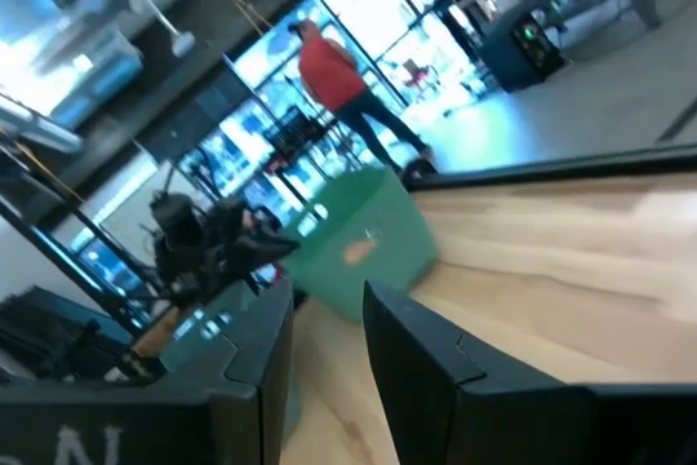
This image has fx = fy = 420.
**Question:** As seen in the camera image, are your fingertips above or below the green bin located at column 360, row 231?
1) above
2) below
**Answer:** 2

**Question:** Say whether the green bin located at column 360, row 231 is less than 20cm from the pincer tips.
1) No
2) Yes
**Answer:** 1

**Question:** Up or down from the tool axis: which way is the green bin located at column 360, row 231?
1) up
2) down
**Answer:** 2

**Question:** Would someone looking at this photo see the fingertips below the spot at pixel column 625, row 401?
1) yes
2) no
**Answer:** 2

